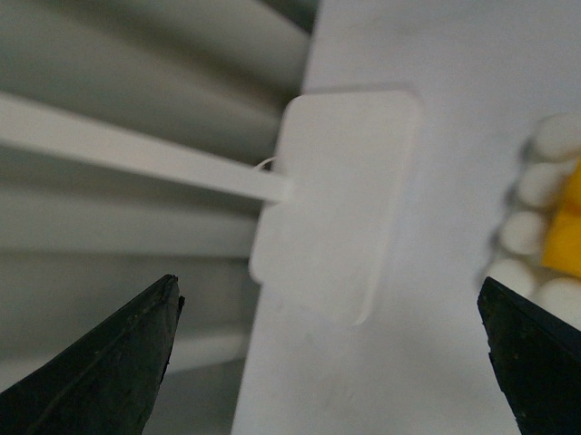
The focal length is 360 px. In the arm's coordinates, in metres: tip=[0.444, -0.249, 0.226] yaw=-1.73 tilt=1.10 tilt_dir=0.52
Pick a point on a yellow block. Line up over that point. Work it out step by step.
Yellow block: at (568, 230)
Going straight down, the gripper lands at: (552, 306)
Gap right in the picture ≈ 0.023 m
Gap up in the picture ≈ 0.039 m
Picture right, in the arm's axes = (cos(yaw), sin(yaw)) = (cos(-1.73), sin(-1.73)) = (-0.159, -0.987)
Picture up, in the arm's axes = (-sin(yaw), cos(yaw)) = (0.987, -0.159)
Move = gap right × picture right + gap up × picture up = 0.023 × (-0.159, -0.987) + 0.039 × (0.987, -0.159) = (0.035, -0.029) m
Goal = tip + move = (0.444, -0.249) + (0.035, -0.029) = (0.479, -0.278) m
Distance to move = √(0.035² + (-0.029)²) = 0.045 m
Lined up before moving (within 0.02 m)? 0.045 ≥ 0.02, so no
